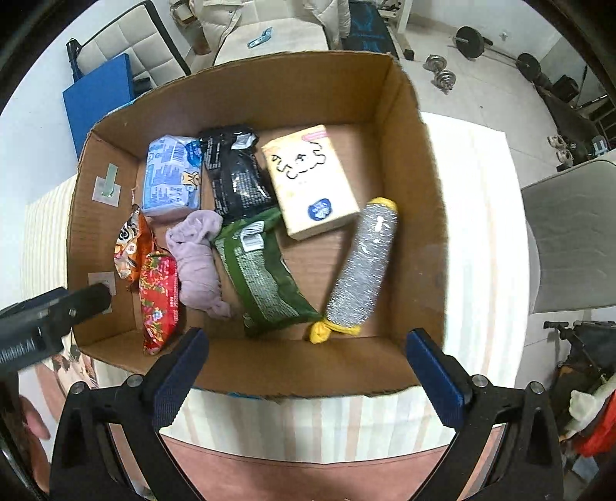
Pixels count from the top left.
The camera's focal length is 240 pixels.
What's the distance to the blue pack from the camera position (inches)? 9.5 inches
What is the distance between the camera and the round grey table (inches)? I can't tell, because I don't see any round grey table.
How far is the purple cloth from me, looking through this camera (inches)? 9.8 inches
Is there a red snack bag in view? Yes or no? yes
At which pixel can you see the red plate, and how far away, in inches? I can't answer that: there isn't a red plate in the photo.
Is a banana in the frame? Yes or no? no
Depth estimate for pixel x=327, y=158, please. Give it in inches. 8.9 inches
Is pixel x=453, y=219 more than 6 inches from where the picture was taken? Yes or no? yes
